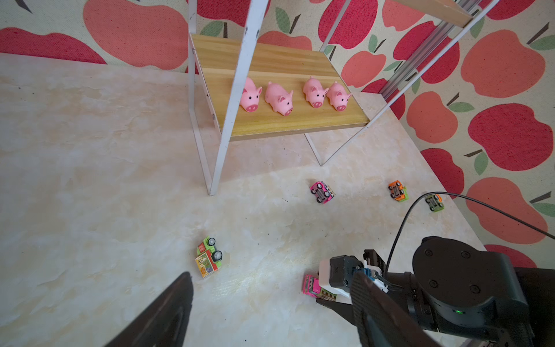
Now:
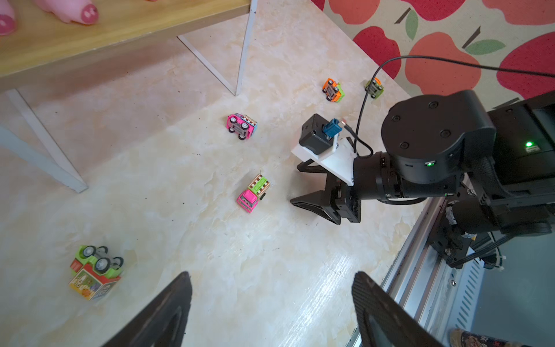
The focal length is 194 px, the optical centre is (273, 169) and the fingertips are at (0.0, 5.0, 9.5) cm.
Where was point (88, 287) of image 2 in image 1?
[205, 267]
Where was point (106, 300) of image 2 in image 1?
[204, 282]
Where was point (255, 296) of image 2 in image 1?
[301, 340]
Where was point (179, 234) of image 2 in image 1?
[260, 257]
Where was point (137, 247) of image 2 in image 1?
[231, 253]
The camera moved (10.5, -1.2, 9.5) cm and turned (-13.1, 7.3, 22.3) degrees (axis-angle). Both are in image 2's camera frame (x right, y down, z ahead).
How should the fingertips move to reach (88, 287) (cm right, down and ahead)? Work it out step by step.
In image 1: (205, 267)
Lens distortion: small
With the camera's turn undone = (205, 267) rotated by (13.1, -7.3, -22.3) degrees = (217, 241)
Disparity in x = 217 - 88 = 129 px
Pixels from centre = 217 - 273 = -56 px
Depth = (focal length * move right - pixels from centre * move ahead) / disparity = (194 * 10.5 - (-56) * 9.5) / 129 = (2037 - (-532)) / 129 = 2569 / 129 = 19.9 cm
Right of the camera ≈ -19.0 cm
Down from the camera ≈ 11.3 cm
From the fingertips = (right, down, depth) - fingertips = (-19.0, 11.3, 19.9) - (0.0, 5.0, 9.5) = (-19.0, 6.3, 10.4) cm
Is that point where the fingertips would close? no
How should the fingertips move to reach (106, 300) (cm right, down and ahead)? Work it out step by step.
In image 1: (204, 282)
Lens distortion: small
With the camera's turn undone = (204, 282) rotated by (13.1, -7.3, -22.3) degrees = (222, 253)
Disparity in x = 222 - 106 = 116 px
Pixels from centre = 222 - 273 = -51 px
Depth = (focal length * move right - pixels from centre * move ahead) / disparity = (194 * 10.5 - (-51) * 9.5) / 116 = (2037 - (-484.5)) / 116 = 2521.5 / 116 = 21.7 cm
Right of the camera ≈ -18.7 cm
Down from the camera ≈ 13.7 cm
From the fingertips = (right, down, depth) - fingertips = (-18.7, 13.7, 21.7) - (0.0, 5.0, 9.5) = (-18.7, 8.7, 12.2) cm
Is that point where the fingertips would close? no
